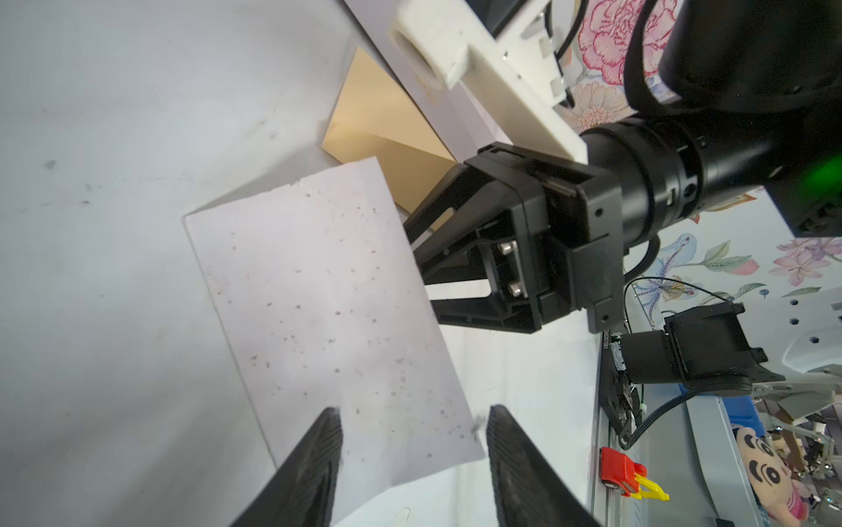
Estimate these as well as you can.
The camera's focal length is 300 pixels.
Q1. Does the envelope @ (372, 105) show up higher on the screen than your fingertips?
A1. yes

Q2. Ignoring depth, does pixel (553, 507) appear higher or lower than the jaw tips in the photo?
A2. lower

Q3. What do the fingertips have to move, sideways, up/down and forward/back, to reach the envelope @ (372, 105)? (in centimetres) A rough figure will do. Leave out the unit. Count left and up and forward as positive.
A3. (3, 8, 18)

